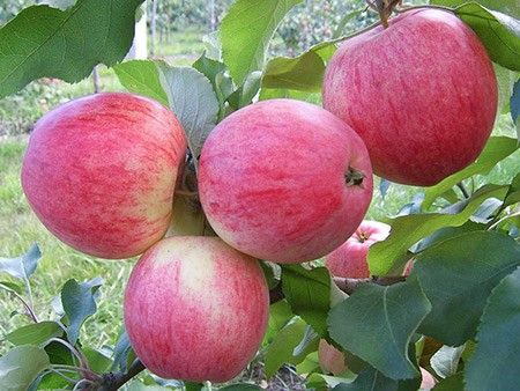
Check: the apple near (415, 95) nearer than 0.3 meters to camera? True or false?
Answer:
False.
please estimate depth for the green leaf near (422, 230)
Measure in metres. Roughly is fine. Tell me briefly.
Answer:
The green leaf near (422, 230) sits about 0.65 meters away.
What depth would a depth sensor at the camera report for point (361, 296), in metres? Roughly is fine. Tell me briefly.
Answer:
About 0.57 meters from the camera.
